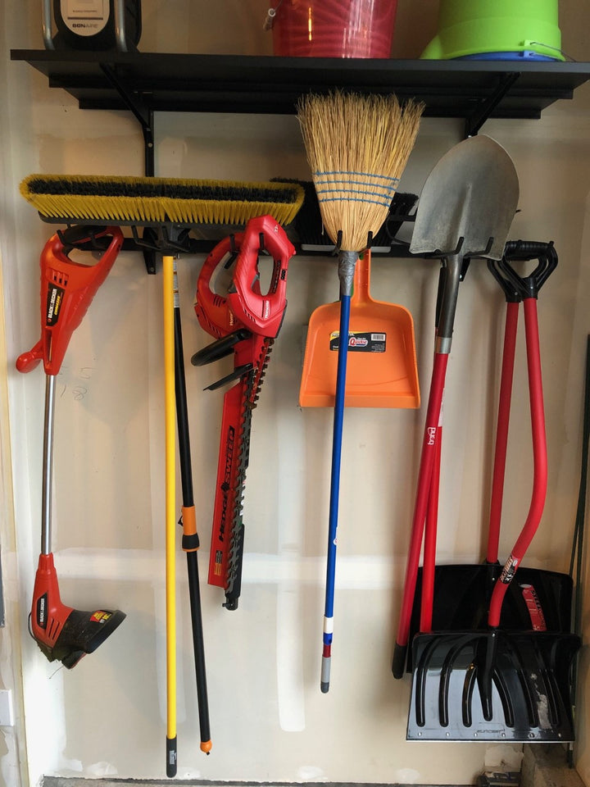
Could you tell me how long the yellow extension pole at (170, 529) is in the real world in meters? approx. 1.21 m
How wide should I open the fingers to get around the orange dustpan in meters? approx. 0.26 m
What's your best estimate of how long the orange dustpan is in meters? approx. 0.37 m
